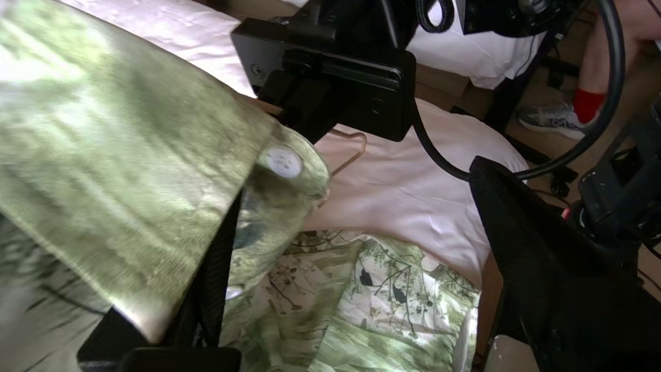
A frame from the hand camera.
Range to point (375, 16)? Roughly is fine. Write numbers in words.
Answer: twenty centimetres
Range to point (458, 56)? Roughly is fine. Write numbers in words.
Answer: one hundred eight centimetres
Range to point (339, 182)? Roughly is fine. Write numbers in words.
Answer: fifty-three centimetres
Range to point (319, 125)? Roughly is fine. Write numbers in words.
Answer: eighteen centimetres
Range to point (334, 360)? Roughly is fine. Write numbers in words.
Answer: forty-one centimetres
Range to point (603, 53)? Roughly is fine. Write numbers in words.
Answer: one hundred twenty-one centimetres
